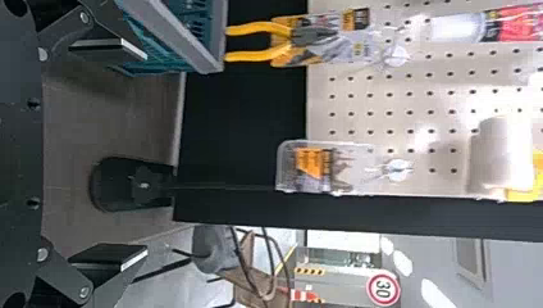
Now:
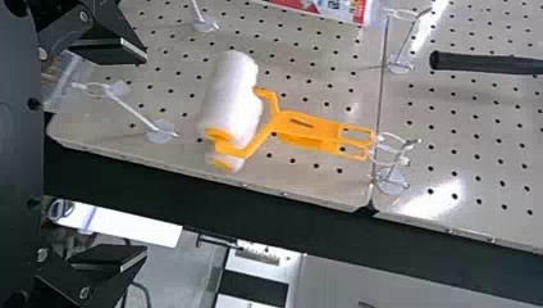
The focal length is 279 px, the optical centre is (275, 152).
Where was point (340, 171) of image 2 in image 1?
out of view
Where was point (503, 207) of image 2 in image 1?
out of view
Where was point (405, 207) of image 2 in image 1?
out of view
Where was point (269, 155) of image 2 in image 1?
hidden
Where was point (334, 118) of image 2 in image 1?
out of view
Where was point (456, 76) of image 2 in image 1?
out of view
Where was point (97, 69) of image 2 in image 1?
[319, 126]
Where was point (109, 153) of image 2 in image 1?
[358, 194]
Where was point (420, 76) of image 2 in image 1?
out of view
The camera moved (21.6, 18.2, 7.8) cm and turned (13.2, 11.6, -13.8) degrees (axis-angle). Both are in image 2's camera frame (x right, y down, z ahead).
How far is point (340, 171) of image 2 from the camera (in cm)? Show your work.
In image 1: out of view, so can't triangulate
Depth by eye ≈ 34.3 cm
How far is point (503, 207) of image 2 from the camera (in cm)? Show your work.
In image 1: out of view, so can't triangulate
Depth by eye ≈ 33.6 cm
